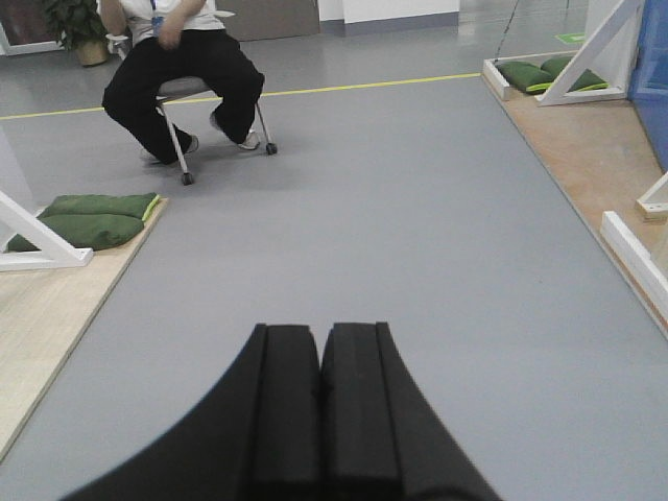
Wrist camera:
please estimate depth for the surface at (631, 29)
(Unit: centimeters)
237.7 cm.
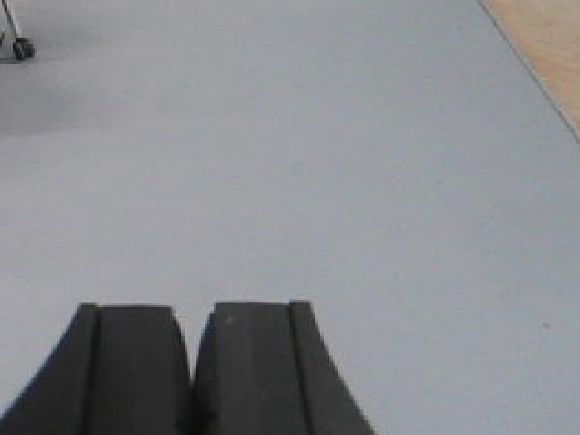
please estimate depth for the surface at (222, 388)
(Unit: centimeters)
11.4 cm.
